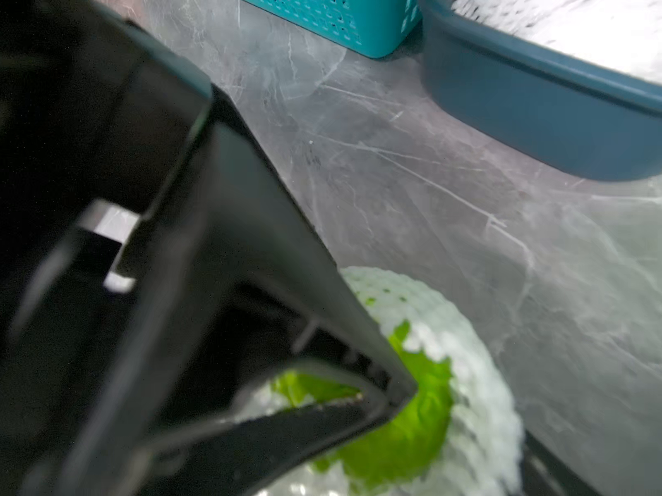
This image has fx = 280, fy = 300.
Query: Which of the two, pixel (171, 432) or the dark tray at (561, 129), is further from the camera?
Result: The dark tray at (561, 129)
